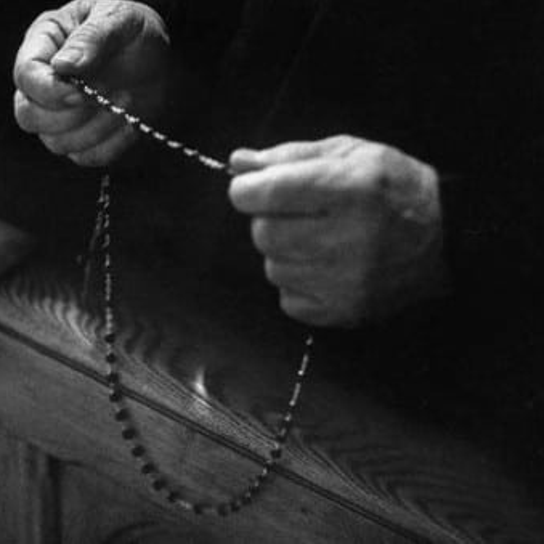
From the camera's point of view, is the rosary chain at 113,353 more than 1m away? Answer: No.
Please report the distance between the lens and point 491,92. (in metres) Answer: 0.638m.
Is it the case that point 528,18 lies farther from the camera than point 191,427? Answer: No.
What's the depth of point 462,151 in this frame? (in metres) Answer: 0.647m.
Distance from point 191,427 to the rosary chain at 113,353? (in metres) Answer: 0.053m.
